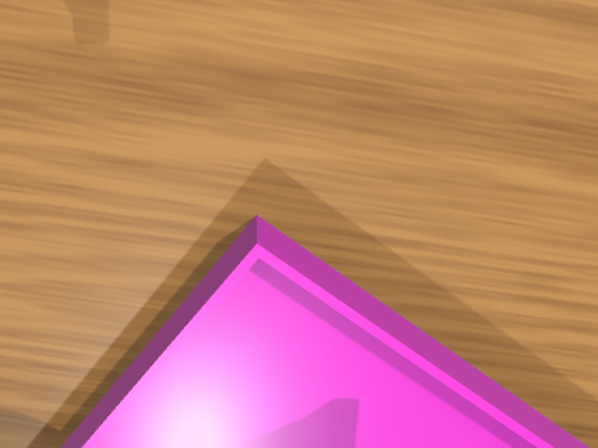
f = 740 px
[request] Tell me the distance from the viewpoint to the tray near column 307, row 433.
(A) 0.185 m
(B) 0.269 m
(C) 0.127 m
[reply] A
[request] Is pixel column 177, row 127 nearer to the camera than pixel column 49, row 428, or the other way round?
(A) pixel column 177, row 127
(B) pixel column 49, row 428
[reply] A
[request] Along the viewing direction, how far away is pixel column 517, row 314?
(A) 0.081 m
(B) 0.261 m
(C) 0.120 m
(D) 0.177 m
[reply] D
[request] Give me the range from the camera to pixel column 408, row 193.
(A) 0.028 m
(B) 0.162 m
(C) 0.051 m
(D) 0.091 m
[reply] B
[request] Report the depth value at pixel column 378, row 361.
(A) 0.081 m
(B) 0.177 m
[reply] B
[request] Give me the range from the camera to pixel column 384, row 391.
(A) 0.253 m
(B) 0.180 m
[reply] B
